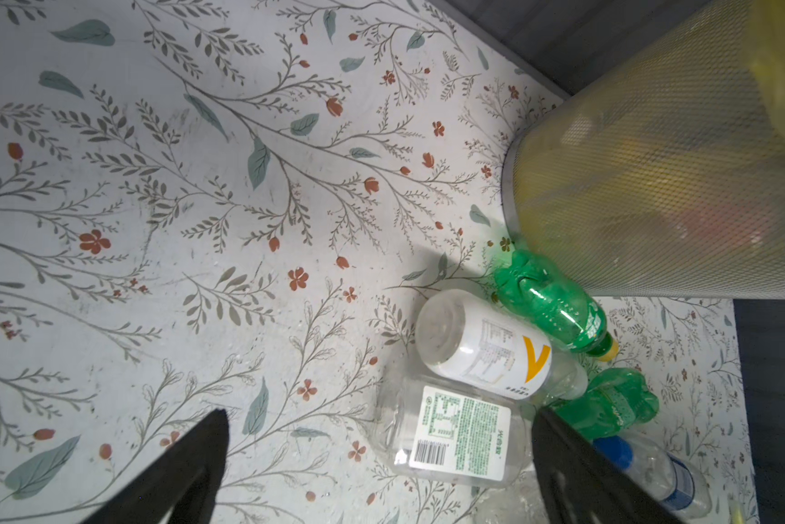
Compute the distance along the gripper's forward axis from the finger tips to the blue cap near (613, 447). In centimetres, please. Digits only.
13.6
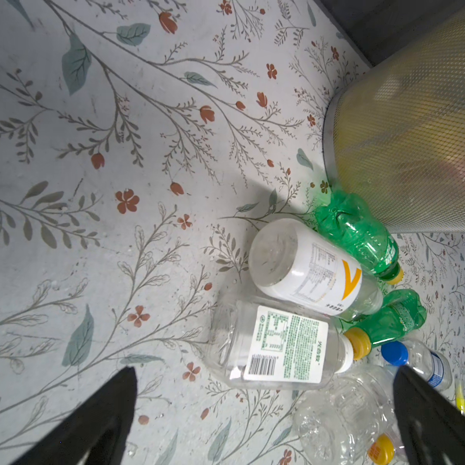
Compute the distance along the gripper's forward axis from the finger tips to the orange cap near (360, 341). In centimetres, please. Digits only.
14.6
